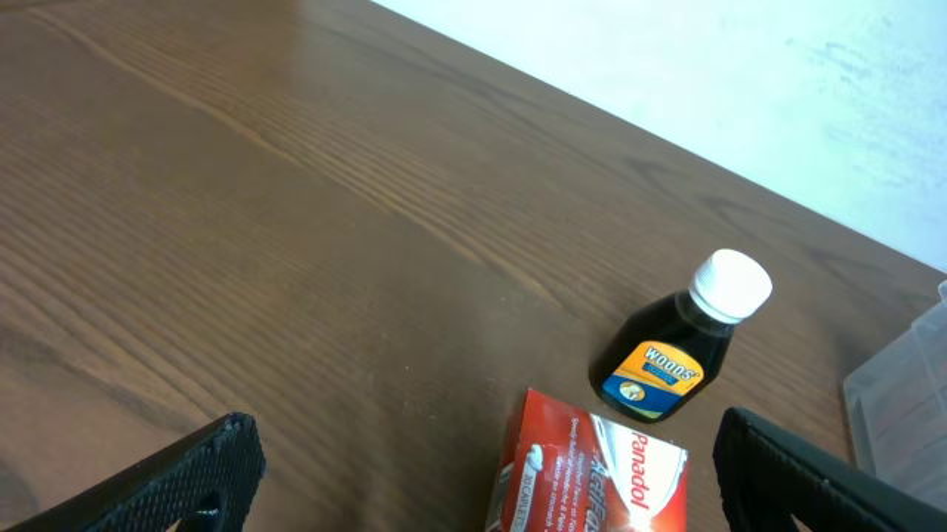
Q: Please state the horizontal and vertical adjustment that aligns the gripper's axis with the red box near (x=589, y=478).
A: Adjust 5 cm right and 11 cm down.
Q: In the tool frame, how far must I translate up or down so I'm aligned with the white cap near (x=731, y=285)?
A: Shift 3 cm down.
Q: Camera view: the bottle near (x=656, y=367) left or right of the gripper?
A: I'd say right.
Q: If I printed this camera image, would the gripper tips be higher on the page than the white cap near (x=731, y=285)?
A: No.
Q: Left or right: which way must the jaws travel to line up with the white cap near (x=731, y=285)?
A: Right, no doubt.
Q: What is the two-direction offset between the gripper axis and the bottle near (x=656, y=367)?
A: Shift 9 cm right and 8 cm down.
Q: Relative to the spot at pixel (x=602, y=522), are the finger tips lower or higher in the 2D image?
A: In the 2D image, the finger tips appear higher than the spot at pixel (x=602, y=522).
